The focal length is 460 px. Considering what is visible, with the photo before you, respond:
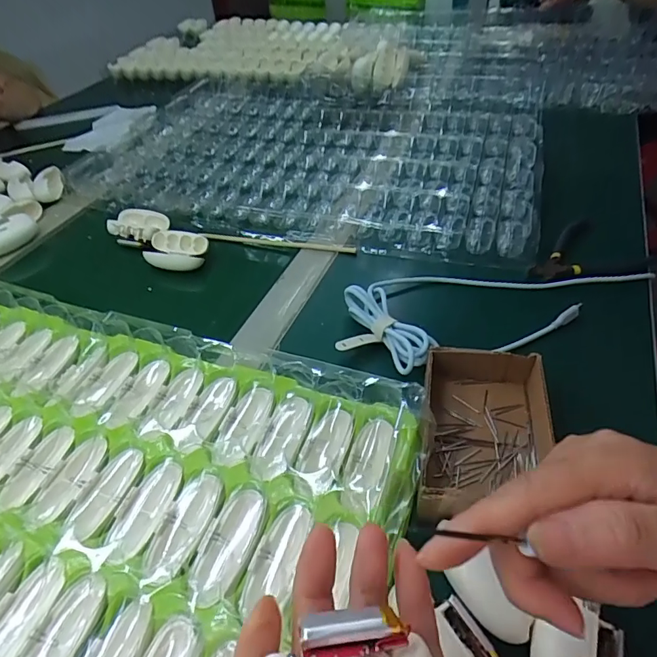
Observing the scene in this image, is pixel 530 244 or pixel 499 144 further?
pixel 499 144

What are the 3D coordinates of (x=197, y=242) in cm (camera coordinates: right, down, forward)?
(-14.2, -9.4, 50.3)

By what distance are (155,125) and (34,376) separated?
0.506 metres

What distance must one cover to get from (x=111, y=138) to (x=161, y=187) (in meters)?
0.171

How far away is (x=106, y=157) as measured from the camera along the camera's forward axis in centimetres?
63.1

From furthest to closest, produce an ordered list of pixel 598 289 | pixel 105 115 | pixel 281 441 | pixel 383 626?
pixel 105 115, pixel 598 289, pixel 281 441, pixel 383 626

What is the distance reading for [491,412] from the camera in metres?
0.344

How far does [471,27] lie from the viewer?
0.868m

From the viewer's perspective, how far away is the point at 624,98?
64.3 centimetres

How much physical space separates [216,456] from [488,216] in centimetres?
39.0

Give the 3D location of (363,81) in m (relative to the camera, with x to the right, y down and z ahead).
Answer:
(0.052, -0.369, 0.692)

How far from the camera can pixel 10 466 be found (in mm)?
320

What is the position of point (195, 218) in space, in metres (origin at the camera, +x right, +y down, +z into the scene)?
(-0.158, -0.130, 0.550)

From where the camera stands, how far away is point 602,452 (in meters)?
0.168

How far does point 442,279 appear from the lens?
0.452 meters

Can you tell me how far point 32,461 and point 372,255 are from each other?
349mm

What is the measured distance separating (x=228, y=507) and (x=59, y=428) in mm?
145

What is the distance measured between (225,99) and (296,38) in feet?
0.984

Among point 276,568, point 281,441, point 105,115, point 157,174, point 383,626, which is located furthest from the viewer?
point 105,115

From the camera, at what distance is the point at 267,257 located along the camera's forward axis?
0.551 metres

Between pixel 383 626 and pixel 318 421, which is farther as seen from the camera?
pixel 318 421

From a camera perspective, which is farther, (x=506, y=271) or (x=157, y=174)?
(x=157, y=174)

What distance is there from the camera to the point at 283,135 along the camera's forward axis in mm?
699
